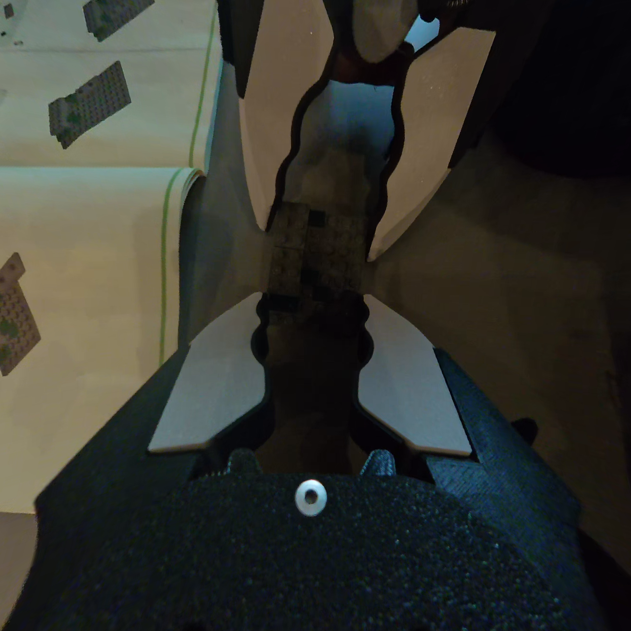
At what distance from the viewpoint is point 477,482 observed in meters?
0.056

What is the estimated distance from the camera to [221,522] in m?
0.046

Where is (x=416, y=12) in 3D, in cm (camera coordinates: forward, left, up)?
(9.9, -3.8, 11.4)

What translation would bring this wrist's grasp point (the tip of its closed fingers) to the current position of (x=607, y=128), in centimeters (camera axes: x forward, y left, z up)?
(0.3, -16.4, 9.5)

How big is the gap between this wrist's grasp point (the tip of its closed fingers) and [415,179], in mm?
73

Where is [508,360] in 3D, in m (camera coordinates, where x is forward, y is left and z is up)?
(0.141, -0.103, -0.024)

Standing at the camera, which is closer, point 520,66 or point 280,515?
point 280,515

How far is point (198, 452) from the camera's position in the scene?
0.060 meters

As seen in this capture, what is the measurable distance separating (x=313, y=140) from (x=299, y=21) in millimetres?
82

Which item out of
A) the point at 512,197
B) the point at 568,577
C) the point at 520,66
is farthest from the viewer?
the point at 512,197

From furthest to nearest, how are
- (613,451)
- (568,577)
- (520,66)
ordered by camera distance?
(613,451) → (520,66) → (568,577)

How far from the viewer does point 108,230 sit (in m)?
0.139

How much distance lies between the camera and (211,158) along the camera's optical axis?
0.563ft

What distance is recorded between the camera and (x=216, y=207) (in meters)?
0.164

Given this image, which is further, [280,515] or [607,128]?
[607,128]

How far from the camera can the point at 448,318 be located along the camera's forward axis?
146mm

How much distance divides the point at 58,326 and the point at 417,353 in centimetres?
17.6

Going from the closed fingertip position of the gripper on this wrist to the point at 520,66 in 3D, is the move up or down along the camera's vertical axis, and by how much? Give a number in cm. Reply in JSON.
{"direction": "up", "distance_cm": 7.8}

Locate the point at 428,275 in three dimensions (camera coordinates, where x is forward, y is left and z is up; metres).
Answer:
(0.152, -0.065, 0.023)

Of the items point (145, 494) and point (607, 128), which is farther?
point (607, 128)

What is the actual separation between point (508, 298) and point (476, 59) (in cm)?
11.0

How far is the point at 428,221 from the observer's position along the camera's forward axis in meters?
0.159

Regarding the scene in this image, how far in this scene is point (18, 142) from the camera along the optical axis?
171 mm

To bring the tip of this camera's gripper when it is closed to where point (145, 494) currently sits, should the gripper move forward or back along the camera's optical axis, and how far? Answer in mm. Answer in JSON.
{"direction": "back", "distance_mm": 91}

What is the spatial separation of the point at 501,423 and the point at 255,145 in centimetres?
13.4

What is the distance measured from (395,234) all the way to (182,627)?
0.467ft

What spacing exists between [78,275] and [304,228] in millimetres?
121
